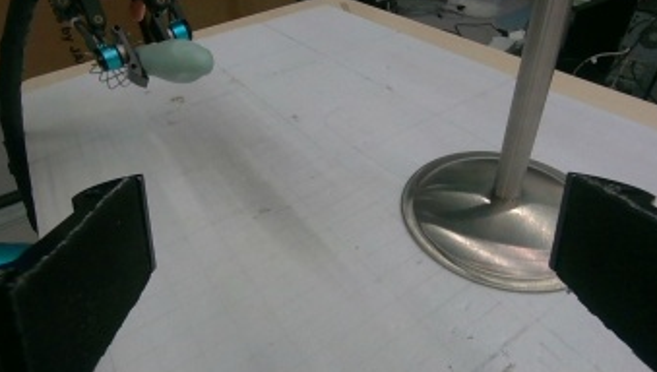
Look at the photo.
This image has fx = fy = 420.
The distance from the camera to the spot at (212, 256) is 30.7 centimetres.
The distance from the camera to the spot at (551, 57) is 24.4 centimetres.
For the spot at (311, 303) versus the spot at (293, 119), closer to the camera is the spot at (311, 303).
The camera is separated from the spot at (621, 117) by 41.8 centimetres.
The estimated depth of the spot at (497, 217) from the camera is 30.9 centimetres.
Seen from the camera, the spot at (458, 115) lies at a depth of 43.5 centimetres.
